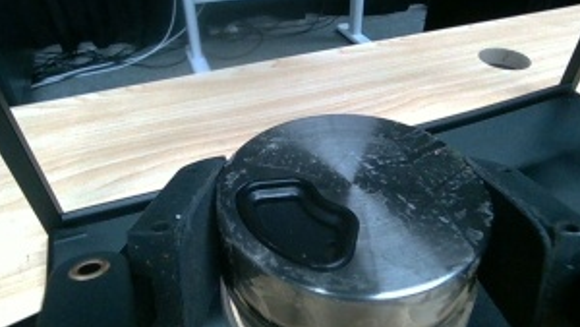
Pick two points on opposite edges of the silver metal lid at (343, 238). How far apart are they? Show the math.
True span ≈ 4.6 cm
Opposite edges: (223, 238), (486, 238)
Apparent span = 486 − 223 = 263 px
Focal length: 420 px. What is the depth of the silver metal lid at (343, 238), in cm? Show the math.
Distance = focal length × true span ÷ apparent span = 420 × 4.6 ÷ 263 = 7.3 cm
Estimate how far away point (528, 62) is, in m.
0.36
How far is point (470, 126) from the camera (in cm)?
26.1
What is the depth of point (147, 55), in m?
1.92
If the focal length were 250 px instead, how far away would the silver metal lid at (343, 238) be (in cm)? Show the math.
Distance = focal length × true span ÷ apparent span = 250 × 4.6 ÷ 263 = 4.4 cm
